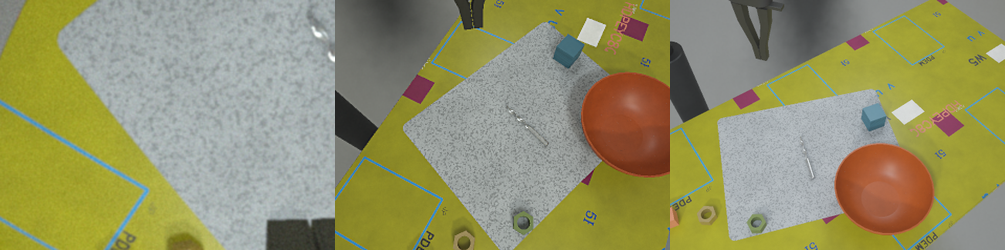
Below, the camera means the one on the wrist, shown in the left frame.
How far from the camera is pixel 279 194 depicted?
37.9cm

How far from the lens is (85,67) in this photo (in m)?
0.354

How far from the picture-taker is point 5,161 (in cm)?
40.0

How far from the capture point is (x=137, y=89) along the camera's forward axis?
1.169ft
